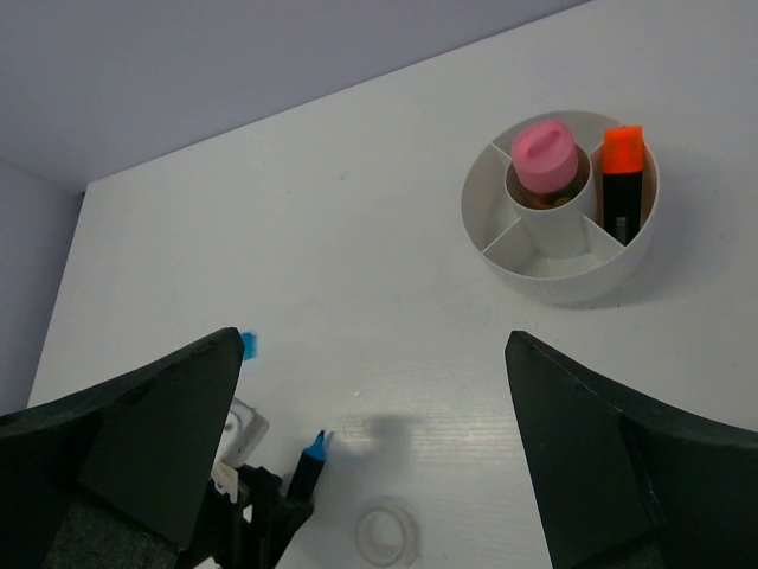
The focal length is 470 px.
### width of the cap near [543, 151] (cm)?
My estimate is 4.1 cm.

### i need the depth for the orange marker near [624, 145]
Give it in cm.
The orange marker near [624, 145] sits about 32.6 cm away.

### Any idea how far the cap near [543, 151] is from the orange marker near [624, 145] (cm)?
Best guess: 6.8 cm.

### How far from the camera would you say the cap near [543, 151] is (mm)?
It's about 307 mm away.

